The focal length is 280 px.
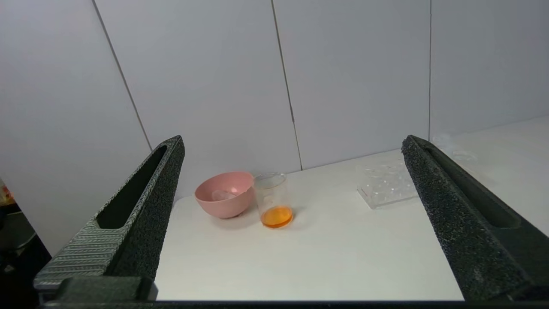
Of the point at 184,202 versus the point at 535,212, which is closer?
the point at 535,212

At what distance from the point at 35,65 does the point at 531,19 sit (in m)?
1.260

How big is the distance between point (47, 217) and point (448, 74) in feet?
4.031

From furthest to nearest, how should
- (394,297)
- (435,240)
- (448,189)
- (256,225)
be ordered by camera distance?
(256,225) → (435,240) → (394,297) → (448,189)

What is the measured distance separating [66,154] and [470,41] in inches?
44.31

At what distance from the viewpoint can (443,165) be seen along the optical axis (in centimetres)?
9.9

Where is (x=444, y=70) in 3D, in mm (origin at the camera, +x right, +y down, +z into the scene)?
(478, -228, 760)

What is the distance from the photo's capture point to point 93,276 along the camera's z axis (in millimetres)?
61

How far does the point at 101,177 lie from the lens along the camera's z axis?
2.545 ft

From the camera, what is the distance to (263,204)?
60.0 centimetres

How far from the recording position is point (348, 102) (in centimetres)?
77.3

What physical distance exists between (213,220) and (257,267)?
20.7cm

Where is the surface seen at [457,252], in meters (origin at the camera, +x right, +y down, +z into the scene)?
(0.058, 0.031, 0.085)

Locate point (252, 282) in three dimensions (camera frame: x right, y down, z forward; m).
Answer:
(-0.034, 0.229, 0.485)

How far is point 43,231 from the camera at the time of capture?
2.705 feet

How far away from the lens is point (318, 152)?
2.699 feet

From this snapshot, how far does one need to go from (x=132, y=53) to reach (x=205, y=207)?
0.414m

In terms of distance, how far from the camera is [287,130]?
78.8 centimetres

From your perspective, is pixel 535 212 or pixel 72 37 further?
pixel 72 37

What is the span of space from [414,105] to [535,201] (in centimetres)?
36.7

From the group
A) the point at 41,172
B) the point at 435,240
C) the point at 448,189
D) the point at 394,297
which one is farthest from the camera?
the point at 41,172

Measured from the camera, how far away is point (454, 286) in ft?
1.321
